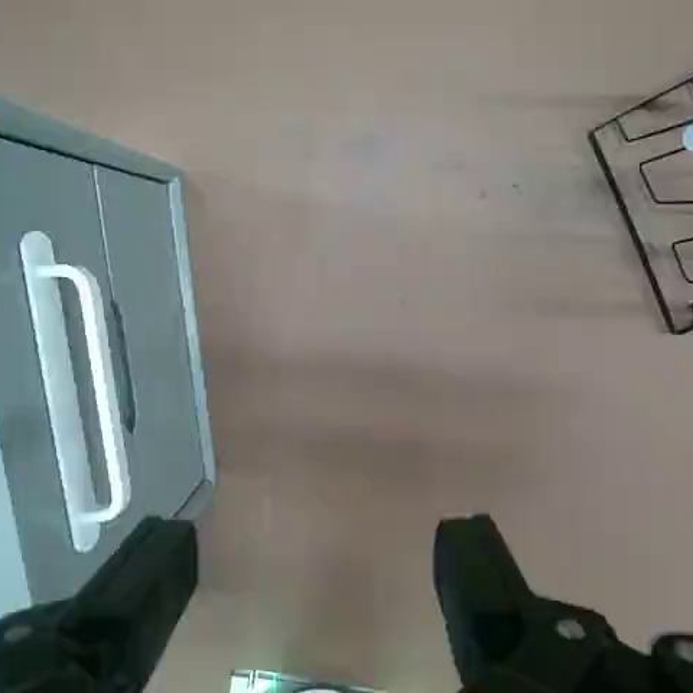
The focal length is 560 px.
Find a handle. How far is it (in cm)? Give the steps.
Pixel: (41, 267)
Endpoints: (59, 265), (102, 522)
Size in pixels = √((102 - 59)² + (522 - 265)²) = 261 px
True size ≈ 16.6 cm
Depth = focal length · true size / size in pixels = 560 · 16.6 / 261 = 35.6 cm
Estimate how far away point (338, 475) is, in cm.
62.4
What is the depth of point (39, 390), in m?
0.329
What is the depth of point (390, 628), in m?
0.659
